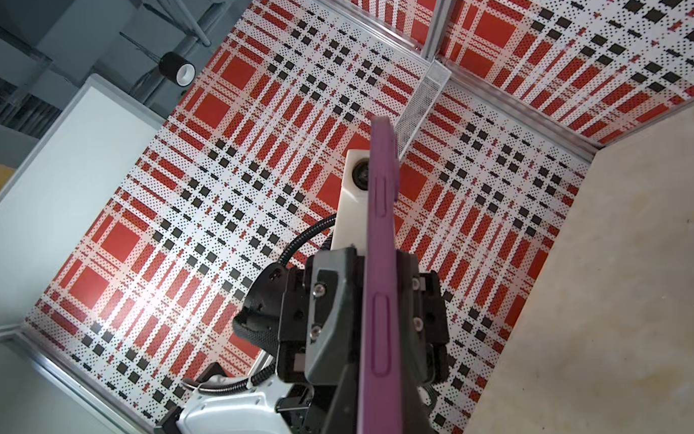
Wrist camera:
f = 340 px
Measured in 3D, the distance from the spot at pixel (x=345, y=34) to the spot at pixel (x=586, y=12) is 55 centimetres.
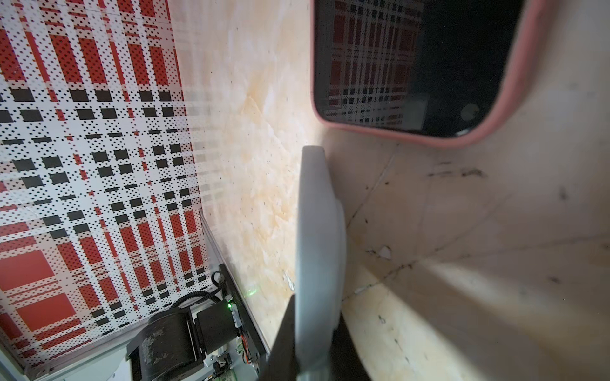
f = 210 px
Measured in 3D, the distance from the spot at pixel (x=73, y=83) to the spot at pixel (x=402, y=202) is 58 centimetres.
